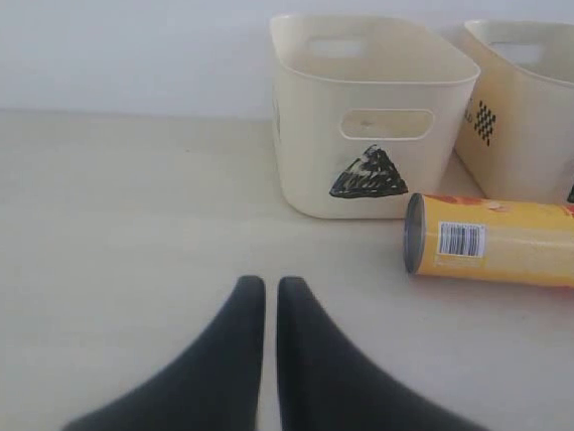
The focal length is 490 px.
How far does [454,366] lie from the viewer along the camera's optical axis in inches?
13.75

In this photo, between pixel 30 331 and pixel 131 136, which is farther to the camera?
pixel 131 136

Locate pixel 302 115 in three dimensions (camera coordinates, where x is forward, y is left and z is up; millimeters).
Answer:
(426, -14, 87)

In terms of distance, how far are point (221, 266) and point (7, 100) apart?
0.458 meters

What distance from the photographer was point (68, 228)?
0.459m

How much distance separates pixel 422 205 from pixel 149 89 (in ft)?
1.438

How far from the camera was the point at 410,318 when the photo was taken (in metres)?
0.385

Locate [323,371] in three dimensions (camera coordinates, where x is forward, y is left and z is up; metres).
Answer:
(0.075, -0.005, -0.023)

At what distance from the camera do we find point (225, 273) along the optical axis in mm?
416

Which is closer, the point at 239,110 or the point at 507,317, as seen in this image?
the point at 507,317

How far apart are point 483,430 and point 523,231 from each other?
14.5 centimetres

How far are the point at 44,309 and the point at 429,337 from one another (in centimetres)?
28.5

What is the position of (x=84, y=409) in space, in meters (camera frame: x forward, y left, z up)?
(0.307, 0.124, -0.118)

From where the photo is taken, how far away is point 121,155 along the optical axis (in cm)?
58.6

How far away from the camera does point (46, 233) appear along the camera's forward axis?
1.478 ft

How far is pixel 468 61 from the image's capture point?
0.468m

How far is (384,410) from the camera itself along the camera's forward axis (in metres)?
0.063

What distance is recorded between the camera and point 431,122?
43.4cm

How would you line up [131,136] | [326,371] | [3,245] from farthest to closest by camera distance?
[131,136], [3,245], [326,371]

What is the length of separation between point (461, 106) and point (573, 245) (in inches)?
5.69

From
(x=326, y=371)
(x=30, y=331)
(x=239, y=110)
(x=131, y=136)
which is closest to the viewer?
(x=326, y=371)

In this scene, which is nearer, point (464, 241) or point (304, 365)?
point (304, 365)

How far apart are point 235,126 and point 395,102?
0.309m
